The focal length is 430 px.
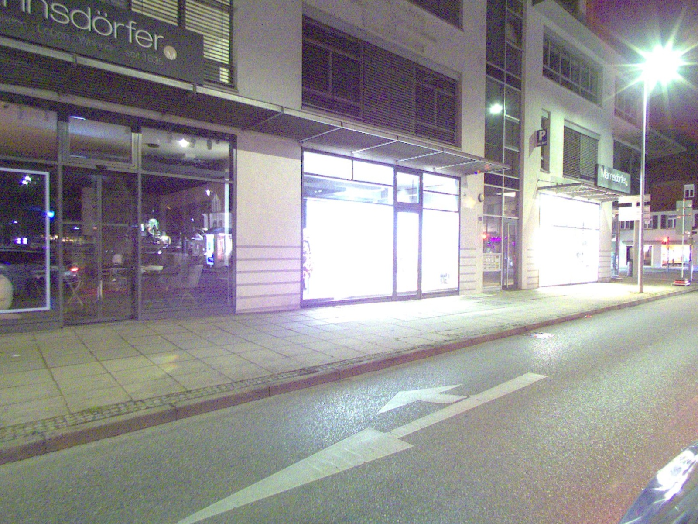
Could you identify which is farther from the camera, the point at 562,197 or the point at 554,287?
the point at 562,197

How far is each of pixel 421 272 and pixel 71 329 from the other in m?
8.70

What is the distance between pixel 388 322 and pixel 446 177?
23.7 feet

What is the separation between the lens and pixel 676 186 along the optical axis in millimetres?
45567

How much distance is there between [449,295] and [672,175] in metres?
45.5

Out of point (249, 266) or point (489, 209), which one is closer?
point (249, 266)

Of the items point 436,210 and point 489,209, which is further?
point 489,209

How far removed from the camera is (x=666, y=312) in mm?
11503

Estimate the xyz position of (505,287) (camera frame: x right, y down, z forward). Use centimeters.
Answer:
(545, 88, 1552)

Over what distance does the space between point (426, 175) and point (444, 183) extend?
94.9 inches

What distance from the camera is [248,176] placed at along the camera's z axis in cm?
871

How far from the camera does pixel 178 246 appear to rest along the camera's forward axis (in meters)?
13.2

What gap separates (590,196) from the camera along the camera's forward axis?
20.0 meters

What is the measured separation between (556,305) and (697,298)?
734 centimetres

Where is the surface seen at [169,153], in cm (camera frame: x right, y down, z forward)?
(-436, -253, 1023)

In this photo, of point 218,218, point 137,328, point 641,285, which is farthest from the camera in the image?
point 641,285

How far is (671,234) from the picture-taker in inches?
1795

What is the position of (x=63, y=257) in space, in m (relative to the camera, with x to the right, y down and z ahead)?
(-4.50, -0.06, 6.56)

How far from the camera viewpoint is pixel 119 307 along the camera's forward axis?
882 cm

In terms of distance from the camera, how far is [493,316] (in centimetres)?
950

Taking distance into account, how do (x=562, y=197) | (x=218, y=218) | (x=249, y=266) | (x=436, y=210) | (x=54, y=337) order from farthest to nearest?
(x=562, y=197), (x=436, y=210), (x=218, y=218), (x=249, y=266), (x=54, y=337)

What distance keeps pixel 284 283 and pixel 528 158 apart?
36.9ft

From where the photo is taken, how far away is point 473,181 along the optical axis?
46.0 ft
